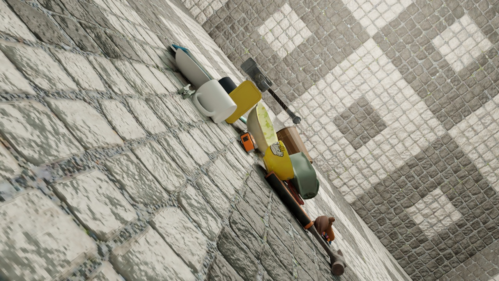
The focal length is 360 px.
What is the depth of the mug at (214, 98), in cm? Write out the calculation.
Edges: (200, 86), (226, 118)
Physical span ≈ 10.9 cm
Span in the image = √((226 − 200)² + (118 − 86)²) = 41 px
Depth = focal length × physical span / span in the image = 360 × 10.9 / 41 = 95.7 cm
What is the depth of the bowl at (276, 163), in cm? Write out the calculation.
Edges: (272, 143), (285, 180)
Physical span ≈ 11.5 cm
Span in the image = √((285 − 272)² + (180 − 143)²) = 39 px
Depth = focal length × physical span / span in the image = 360 × 11.5 / 39 = 106.2 cm
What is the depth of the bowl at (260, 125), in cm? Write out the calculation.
Edges: (260, 101), (264, 154)
Physical span ≈ 17.7 cm
Span in the image = √((264 − 260)² + (154 − 101)²) = 53 px
Depth = focal length × physical span / span in the image = 360 × 17.7 / 53 = 120.2 cm
